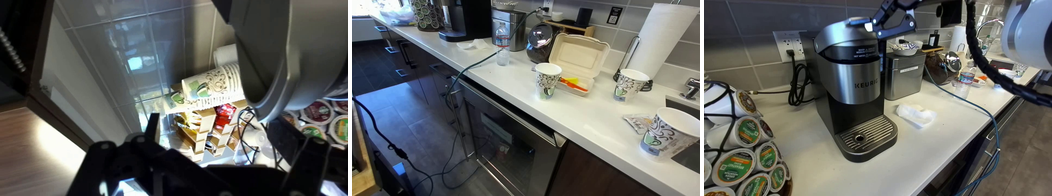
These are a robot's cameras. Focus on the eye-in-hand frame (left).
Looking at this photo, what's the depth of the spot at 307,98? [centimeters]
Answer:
16.0 centimeters
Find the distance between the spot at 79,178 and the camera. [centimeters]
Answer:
8.5 centimeters
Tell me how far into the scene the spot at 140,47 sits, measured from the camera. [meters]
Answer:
0.666 meters
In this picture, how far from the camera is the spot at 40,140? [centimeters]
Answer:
31.9 centimeters
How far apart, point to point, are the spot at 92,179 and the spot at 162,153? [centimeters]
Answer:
3.2 centimeters
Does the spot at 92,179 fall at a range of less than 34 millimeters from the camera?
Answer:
nope
